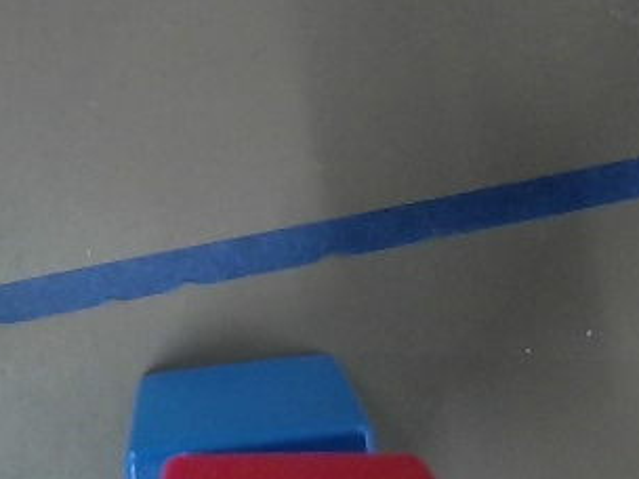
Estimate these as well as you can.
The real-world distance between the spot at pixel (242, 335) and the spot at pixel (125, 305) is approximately 2.9 cm.
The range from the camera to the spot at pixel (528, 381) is 24.9 cm.
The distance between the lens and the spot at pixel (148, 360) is 23.6 cm.
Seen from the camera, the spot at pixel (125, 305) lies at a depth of 23.3 cm.
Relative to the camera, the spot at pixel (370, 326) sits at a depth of 24.1 cm.
